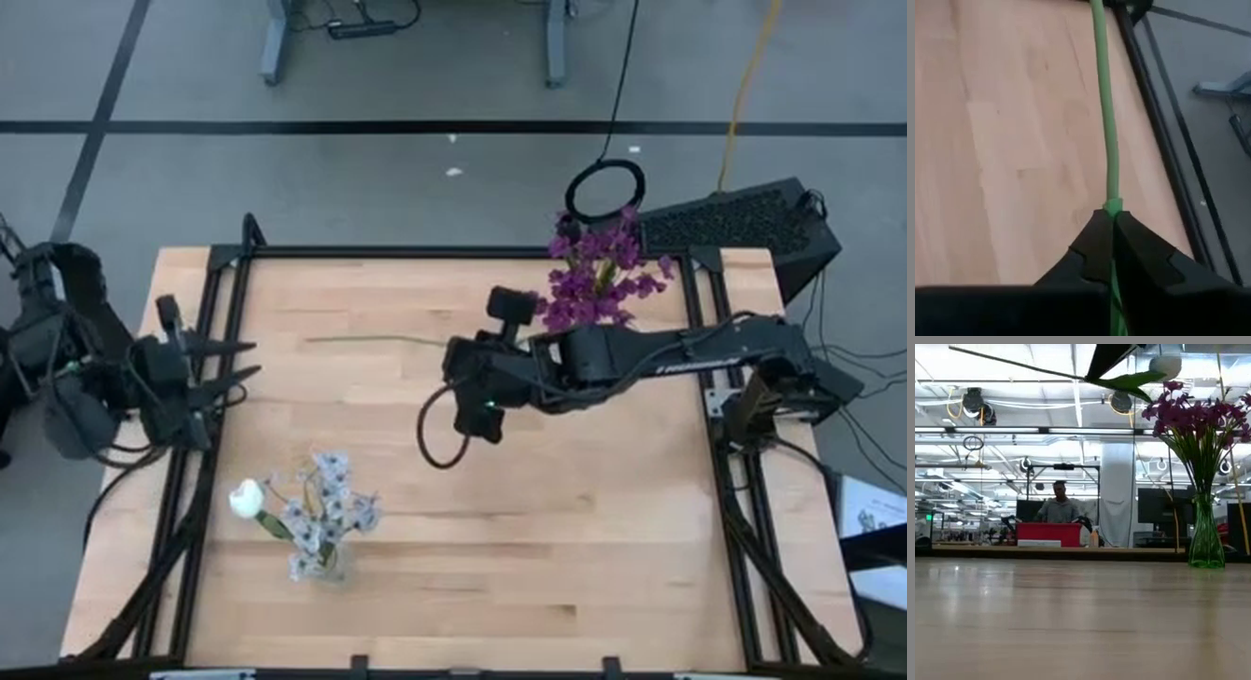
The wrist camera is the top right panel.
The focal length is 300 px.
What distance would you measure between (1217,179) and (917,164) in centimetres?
188.6

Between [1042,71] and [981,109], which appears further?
[1042,71]

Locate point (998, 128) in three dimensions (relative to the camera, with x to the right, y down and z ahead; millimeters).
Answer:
(-110, -52, 394)

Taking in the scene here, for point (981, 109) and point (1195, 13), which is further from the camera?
point (1195, 13)

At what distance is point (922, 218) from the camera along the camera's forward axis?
320 mm

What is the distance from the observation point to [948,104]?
372 mm

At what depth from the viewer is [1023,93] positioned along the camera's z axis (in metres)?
0.43

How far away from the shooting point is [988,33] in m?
0.43

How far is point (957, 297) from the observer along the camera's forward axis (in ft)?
0.11

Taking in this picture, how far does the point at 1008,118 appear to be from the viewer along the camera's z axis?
15.94 inches

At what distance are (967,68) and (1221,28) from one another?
2.75 meters

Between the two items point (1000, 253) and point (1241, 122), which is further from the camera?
point (1241, 122)

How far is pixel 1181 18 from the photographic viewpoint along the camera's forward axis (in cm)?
230.4

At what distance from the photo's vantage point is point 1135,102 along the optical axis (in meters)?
0.53

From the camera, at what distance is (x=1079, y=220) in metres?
0.41

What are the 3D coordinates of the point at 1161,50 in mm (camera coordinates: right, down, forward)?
(531, -803, 2051)

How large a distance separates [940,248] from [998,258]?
0.205ft

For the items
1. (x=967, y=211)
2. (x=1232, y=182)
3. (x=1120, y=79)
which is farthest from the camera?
(x=1232, y=182)

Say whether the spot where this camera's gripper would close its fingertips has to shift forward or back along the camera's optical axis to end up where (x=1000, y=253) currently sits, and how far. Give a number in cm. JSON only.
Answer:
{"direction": "forward", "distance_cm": 23.6}

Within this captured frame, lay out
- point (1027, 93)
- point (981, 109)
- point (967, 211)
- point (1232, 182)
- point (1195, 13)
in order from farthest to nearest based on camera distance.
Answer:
point (1195, 13) > point (1232, 182) > point (1027, 93) > point (981, 109) > point (967, 211)

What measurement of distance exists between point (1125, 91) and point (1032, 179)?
243 millimetres

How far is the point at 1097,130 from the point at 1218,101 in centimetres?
201.2

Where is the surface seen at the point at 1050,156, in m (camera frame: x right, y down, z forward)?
(-0.044, -0.016, 0.417)

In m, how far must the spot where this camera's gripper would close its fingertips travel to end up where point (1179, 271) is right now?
0.05

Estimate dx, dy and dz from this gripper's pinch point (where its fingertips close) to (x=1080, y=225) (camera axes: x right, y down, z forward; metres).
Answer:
(-0.014, 0.058, 0.296)

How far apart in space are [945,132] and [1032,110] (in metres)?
0.12

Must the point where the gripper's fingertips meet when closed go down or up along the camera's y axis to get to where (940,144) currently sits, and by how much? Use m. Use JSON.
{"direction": "up", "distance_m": 0.047}
